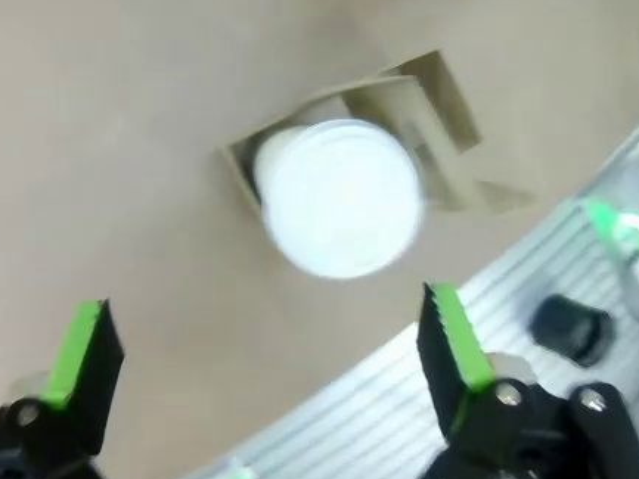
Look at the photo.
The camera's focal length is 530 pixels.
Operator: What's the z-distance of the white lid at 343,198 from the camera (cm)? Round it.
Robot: Its depth is about 29 centimeters.
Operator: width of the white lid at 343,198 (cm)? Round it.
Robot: Probably around 9 centimeters.
